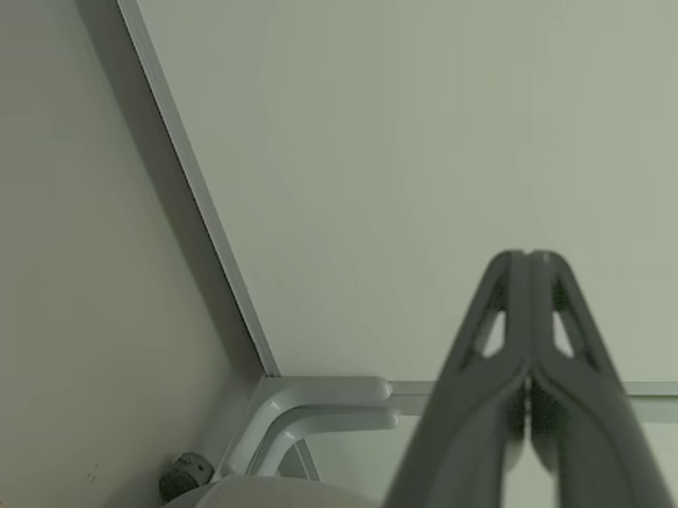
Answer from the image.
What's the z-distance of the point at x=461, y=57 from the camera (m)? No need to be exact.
0.68 meters
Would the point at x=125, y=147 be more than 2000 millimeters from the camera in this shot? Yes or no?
No
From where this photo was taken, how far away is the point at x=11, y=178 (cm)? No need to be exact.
72 centimeters
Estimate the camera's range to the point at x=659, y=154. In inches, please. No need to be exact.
26 inches
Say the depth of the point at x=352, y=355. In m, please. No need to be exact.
0.92 meters
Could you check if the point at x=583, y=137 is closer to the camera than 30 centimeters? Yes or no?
No
